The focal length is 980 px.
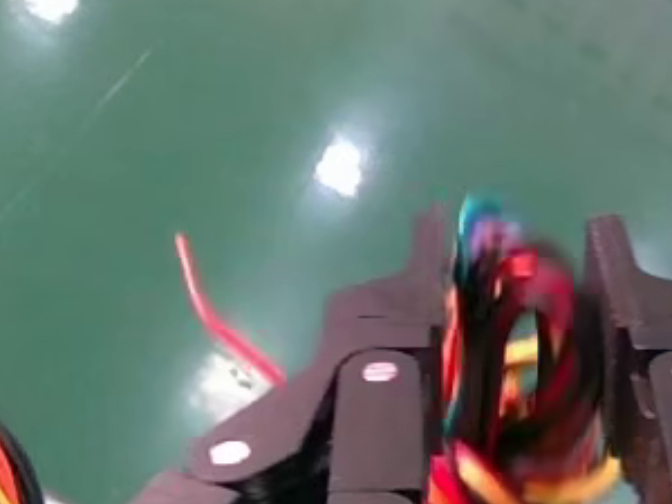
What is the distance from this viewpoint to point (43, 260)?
1608 millimetres

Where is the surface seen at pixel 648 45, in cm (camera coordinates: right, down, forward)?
(105.5, -69.5, 317.8)

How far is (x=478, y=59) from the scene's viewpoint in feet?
8.593

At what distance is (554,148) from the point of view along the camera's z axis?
247.7 centimetres

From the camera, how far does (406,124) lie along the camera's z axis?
7.469ft

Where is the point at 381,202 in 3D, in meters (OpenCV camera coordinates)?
(0.102, -0.103, 2.041)

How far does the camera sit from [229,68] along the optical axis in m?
2.136

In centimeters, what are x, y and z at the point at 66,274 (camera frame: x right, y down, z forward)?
(-41.8, 3.5, 160.5)

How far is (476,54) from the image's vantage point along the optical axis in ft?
8.637

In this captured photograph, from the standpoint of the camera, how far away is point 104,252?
1.666 meters

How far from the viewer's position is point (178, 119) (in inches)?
77.07

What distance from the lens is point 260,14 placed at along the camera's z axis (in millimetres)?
2327
